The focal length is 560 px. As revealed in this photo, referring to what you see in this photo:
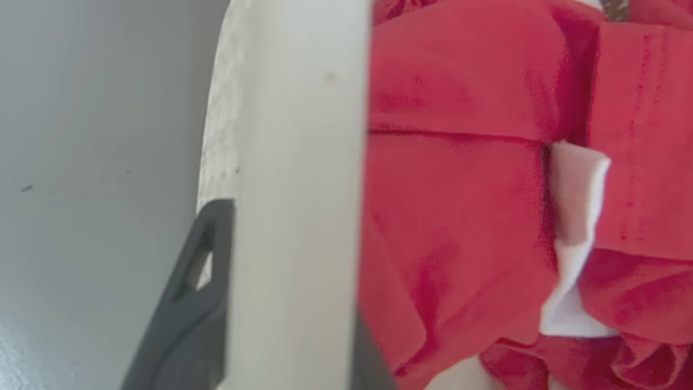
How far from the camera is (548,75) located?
7.36 inches

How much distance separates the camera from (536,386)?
9.72 inches

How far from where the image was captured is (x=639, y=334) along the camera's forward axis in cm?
21.0

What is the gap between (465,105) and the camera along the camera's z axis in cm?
17.0

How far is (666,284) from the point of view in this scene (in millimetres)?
204

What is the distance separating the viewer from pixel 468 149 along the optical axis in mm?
172

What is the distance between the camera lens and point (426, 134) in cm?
16.8

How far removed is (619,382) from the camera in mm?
235

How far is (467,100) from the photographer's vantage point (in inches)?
6.68
